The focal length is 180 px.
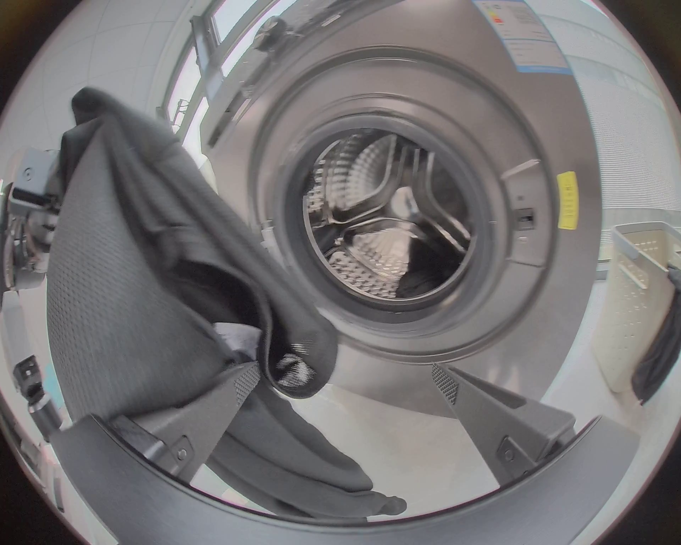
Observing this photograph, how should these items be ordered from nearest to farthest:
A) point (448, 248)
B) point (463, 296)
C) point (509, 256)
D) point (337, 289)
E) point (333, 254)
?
1. point (509, 256)
2. point (463, 296)
3. point (337, 289)
4. point (448, 248)
5. point (333, 254)

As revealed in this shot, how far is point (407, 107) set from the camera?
0.451 ft

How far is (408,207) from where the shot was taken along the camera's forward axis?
1.476 ft

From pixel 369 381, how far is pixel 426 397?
5.56 inches

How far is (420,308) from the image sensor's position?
30.5cm

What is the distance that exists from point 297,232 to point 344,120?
0.717ft

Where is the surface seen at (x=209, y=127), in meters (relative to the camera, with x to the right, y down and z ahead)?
(-0.261, -0.287, 0.255)

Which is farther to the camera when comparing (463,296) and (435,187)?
(435,187)

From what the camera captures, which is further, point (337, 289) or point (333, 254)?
point (333, 254)

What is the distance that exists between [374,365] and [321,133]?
41.8 cm

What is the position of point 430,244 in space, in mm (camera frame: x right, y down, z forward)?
(245, -77, 472)

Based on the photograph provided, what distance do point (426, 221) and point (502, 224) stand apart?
0.32m

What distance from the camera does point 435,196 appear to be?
403 mm

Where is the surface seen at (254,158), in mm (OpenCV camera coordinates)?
(-144, -190, 260)

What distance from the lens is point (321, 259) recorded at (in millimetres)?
398

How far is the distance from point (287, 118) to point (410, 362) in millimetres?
437

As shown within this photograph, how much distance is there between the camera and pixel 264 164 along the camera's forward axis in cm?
26.1

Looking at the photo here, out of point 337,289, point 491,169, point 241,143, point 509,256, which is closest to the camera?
point 491,169

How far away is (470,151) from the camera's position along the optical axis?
0.13 meters

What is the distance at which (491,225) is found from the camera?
0.496ft

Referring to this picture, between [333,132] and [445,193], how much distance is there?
0.34 m

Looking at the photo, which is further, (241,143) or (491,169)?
(241,143)

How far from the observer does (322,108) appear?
6.93 inches
